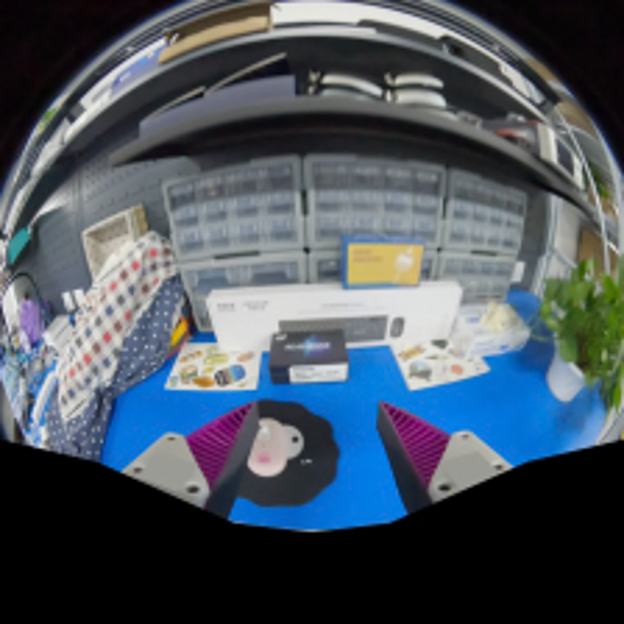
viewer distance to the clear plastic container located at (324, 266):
0.49 meters
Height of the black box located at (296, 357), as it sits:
0.06 meters
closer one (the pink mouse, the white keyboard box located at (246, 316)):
the pink mouse
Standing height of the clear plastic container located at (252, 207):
0.38 meters
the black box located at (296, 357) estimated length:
0.14 meters
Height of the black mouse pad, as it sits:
0.03 meters
